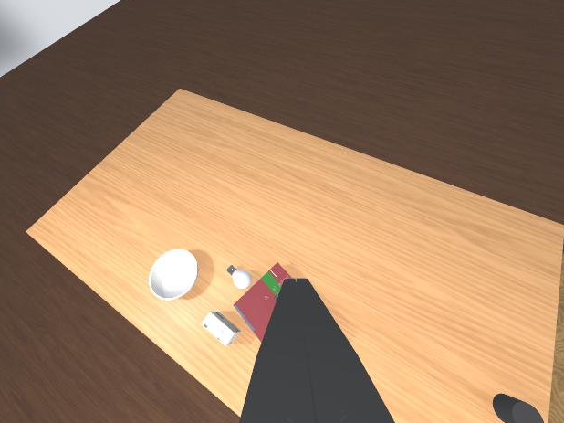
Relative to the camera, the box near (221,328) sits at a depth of 380 mm.
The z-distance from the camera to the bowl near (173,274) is 472 mm.
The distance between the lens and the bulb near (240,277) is 424 mm.
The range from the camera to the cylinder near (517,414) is 306 mm.
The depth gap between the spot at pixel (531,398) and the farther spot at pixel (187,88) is 1908 mm.
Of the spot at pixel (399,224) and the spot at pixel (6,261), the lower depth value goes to the spot at pixel (399,224).
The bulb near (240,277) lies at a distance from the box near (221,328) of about 93 mm.
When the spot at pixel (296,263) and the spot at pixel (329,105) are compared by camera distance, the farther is the spot at pixel (329,105).
